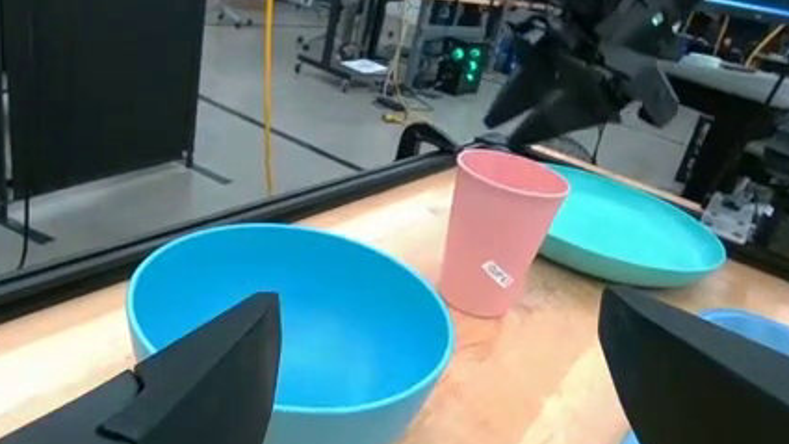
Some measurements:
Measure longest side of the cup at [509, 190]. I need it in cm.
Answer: Approx. 12.2 cm.
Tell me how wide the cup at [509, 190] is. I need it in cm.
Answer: Approx. 6.5 cm.
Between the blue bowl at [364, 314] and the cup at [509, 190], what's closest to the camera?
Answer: The blue bowl.
